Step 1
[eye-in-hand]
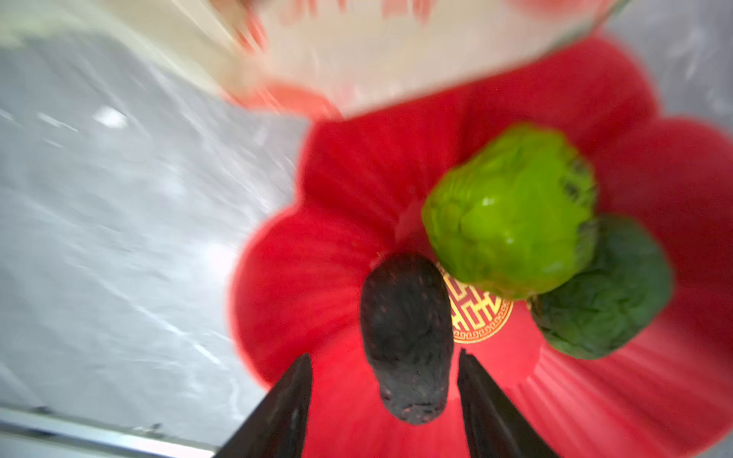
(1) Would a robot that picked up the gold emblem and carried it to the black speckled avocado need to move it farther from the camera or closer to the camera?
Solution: Closer.
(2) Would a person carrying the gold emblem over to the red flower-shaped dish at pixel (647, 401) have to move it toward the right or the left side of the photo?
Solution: Right.
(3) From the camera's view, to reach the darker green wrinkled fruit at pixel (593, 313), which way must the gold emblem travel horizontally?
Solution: Right.
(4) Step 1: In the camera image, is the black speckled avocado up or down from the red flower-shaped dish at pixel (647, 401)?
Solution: Up.
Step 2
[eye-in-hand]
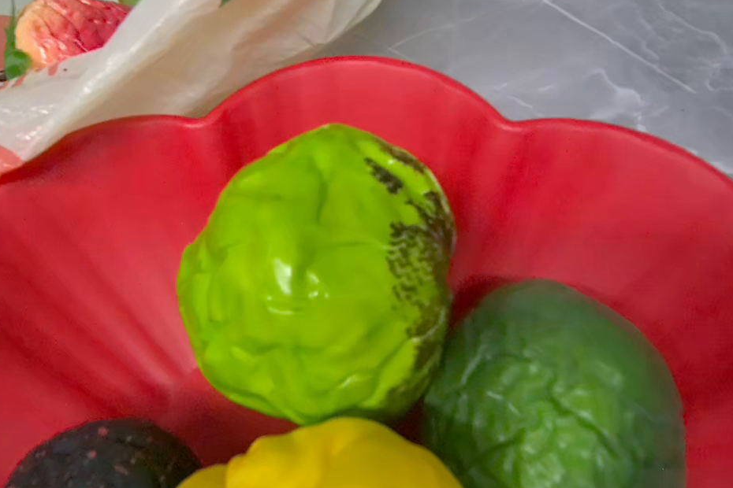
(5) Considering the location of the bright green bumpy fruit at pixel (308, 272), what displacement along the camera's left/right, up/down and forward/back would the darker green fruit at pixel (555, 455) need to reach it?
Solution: Left: 0.047 meters, up: 0.033 meters, forward: 0.000 meters.
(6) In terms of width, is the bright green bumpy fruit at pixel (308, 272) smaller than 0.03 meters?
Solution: No.
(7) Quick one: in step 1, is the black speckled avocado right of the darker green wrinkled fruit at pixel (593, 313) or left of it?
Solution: Left.
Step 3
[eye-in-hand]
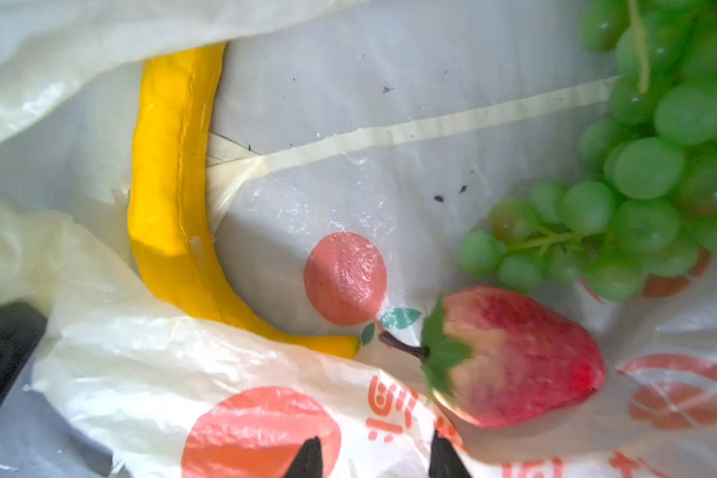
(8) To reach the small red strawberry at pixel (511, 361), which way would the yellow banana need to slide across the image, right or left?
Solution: Right.
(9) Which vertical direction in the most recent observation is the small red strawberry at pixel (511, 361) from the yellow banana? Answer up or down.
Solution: Down.
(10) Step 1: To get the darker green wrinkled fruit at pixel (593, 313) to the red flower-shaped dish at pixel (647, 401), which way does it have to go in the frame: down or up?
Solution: Down.
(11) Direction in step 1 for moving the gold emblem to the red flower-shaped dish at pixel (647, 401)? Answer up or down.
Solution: Down.
